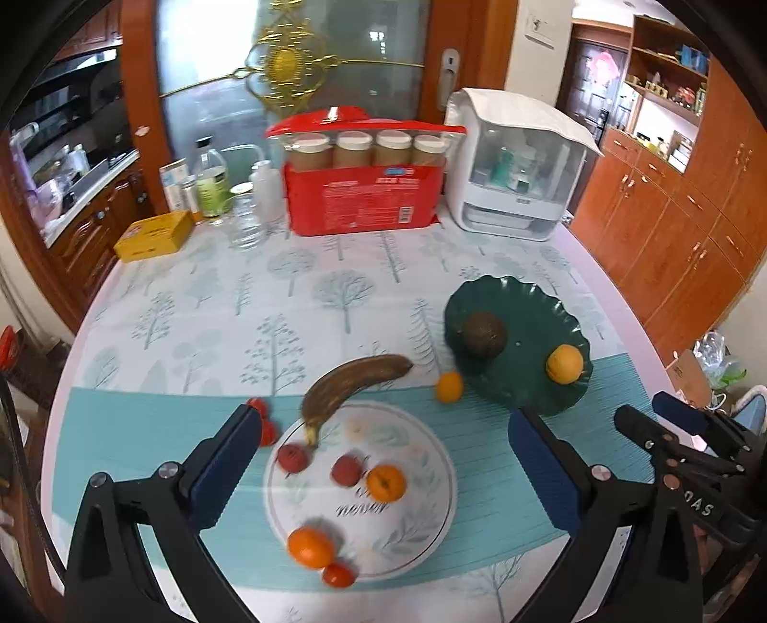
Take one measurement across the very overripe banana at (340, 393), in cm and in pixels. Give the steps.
Physical size ≈ 12.8 cm
Edges: (303, 423), (392, 353)
Apparent size = √((392 − 303)² + (423 − 353)²) = 113 px
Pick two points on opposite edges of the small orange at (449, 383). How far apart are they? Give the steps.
Physical size ≈ 3.7 cm
Edges: (449, 371), (449, 403)
Apparent size = 403 − 371 = 32 px
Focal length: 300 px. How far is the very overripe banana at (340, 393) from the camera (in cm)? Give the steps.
Depth = focal length × physical size / apparent size = 300 × 12.8 / 113 = 34.0 cm
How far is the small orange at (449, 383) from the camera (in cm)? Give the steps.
Depth = focal length × physical size / apparent size = 300 × 3.7 / 32 = 34.7 cm
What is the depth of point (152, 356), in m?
0.340
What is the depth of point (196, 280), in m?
0.441
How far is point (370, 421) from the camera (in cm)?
32.0
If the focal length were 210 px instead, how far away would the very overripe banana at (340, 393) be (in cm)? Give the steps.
Depth = focal length × physical size / apparent size = 210 × 12.8 / 113 = 23.8 cm
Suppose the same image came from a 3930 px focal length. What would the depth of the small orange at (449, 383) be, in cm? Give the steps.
Depth = focal length × physical size / apparent size = 3930 × 3.7 / 32 = 454.4 cm
